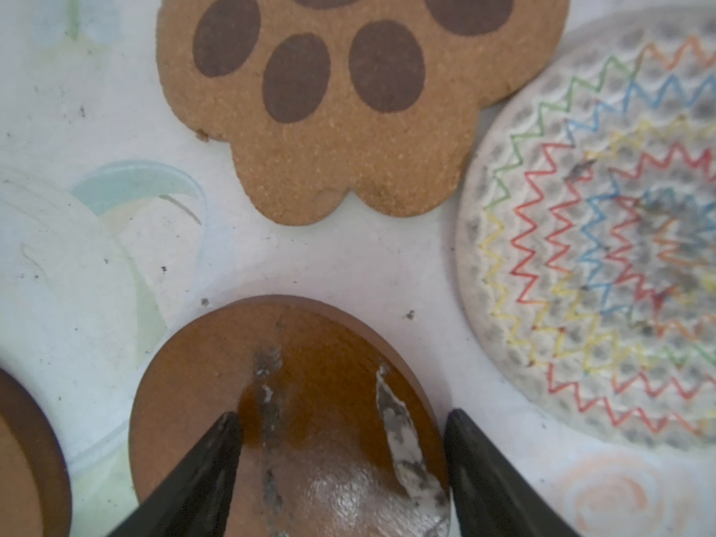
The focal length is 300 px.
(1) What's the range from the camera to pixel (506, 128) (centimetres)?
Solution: ~8.3 centimetres
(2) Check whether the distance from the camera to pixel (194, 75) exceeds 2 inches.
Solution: yes
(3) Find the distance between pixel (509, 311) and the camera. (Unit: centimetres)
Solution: ~8.8 centimetres
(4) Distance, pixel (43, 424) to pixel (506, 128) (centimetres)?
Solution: ~20.0 centimetres
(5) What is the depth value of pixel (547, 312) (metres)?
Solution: ~0.086 metres
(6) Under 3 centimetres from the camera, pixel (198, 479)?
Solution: no
